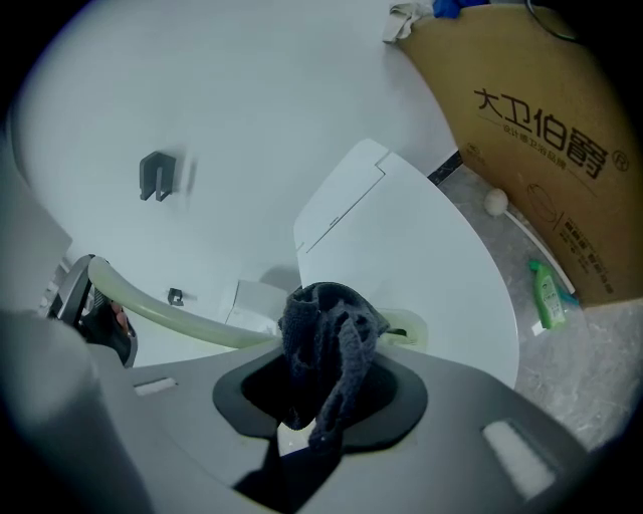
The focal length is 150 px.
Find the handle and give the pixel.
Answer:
(172, 318)

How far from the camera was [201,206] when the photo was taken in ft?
1.83

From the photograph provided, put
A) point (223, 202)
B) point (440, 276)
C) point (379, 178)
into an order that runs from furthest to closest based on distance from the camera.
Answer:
point (223, 202)
point (379, 178)
point (440, 276)

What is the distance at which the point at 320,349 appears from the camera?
0.242ft

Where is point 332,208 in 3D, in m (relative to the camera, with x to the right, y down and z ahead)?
(0.028, -0.151, 0.420)

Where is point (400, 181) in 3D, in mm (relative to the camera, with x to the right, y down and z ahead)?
(155, -159, 262)

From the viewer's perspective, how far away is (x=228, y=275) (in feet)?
3.28

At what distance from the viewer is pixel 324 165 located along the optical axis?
531 mm

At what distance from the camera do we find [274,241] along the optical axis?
0.82 meters

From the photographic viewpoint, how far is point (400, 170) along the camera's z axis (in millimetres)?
265

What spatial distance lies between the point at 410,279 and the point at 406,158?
2.001 ft

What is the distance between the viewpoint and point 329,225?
1.362 ft

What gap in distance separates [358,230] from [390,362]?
29.3cm

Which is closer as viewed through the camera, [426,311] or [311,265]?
[426,311]

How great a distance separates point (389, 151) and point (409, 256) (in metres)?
0.26

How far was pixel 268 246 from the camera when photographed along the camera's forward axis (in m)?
0.84

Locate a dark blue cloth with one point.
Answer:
[324,346]

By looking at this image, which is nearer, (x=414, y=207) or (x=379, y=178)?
(x=414, y=207)

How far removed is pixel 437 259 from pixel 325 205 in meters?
0.35
